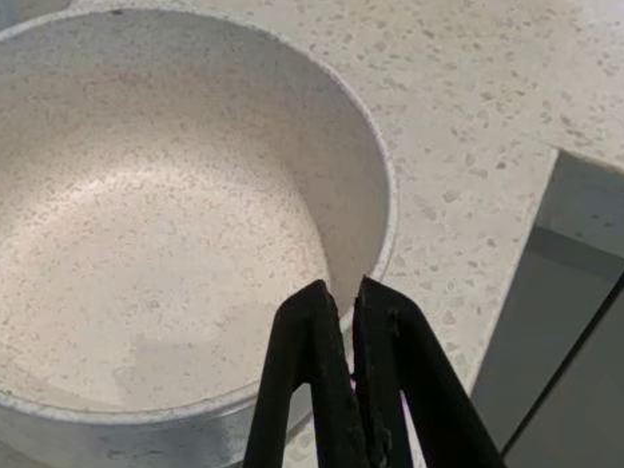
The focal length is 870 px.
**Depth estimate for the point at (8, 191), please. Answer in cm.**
Close to 23.6 centimetres.

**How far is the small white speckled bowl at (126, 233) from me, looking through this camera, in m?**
It's 0.247 metres away.

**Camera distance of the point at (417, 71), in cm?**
Close to 31.6 centimetres.

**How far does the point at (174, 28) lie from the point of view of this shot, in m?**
Somewhere near 0.232 metres.

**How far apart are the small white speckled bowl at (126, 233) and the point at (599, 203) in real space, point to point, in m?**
roughly 0.164 metres

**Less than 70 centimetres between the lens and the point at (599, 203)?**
Yes.

